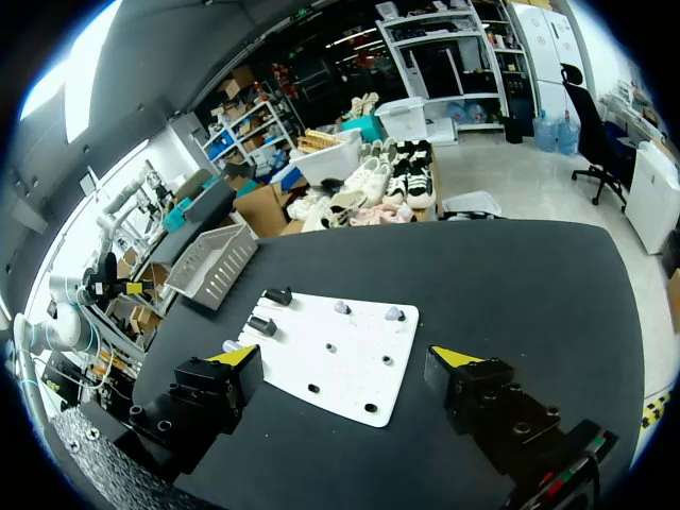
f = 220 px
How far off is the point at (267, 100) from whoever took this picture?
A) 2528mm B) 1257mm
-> A)
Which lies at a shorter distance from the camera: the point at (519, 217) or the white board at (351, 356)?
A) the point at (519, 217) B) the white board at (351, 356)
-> B)
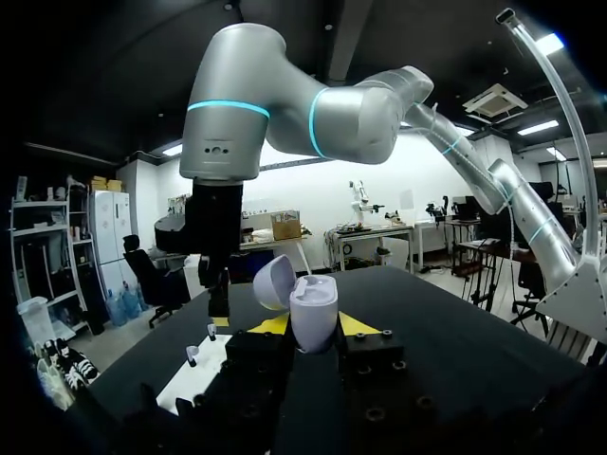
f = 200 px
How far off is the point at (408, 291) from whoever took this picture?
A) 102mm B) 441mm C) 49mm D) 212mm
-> B)
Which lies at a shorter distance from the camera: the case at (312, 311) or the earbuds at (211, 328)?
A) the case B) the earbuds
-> A)
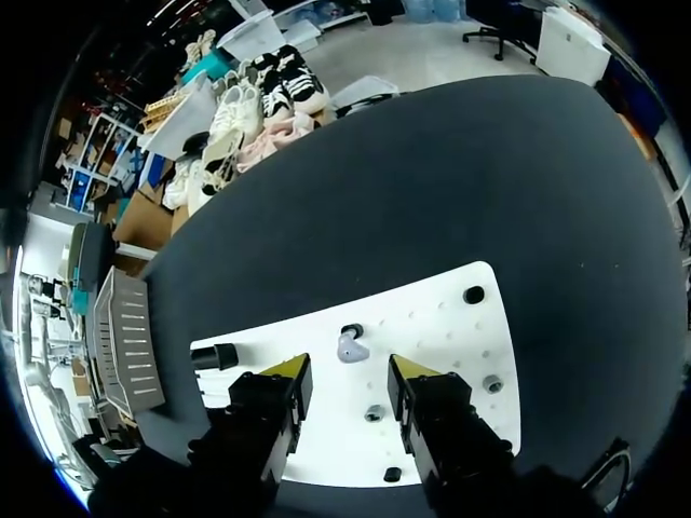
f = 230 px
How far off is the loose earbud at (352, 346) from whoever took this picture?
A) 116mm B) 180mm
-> A)
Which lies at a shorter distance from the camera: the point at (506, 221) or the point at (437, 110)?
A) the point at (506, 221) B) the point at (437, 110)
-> A)
